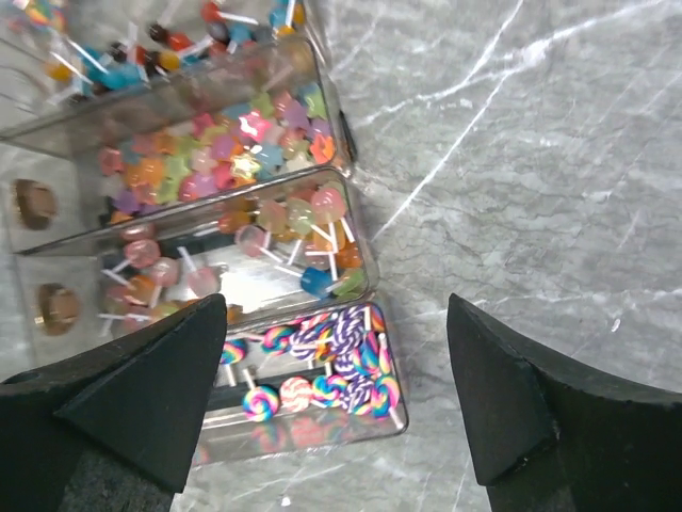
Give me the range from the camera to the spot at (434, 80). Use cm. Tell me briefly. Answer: Looking through the camera, the spot at (434, 80) is about 28.7 centimetres away.
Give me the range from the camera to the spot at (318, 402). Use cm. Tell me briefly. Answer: Looking through the camera, the spot at (318, 402) is about 30.1 centimetres away.
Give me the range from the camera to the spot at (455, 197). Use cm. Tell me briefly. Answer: Looking through the camera, the spot at (455, 197) is about 28.5 centimetres away.
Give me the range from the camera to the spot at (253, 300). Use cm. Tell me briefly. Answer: Looking through the camera, the spot at (253, 300) is about 30.9 centimetres away.
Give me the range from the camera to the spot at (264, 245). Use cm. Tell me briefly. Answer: Looking through the camera, the spot at (264, 245) is about 30.1 centimetres away.
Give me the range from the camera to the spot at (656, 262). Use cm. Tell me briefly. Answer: Looking through the camera, the spot at (656, 262) is about 26.4 centimetres away.
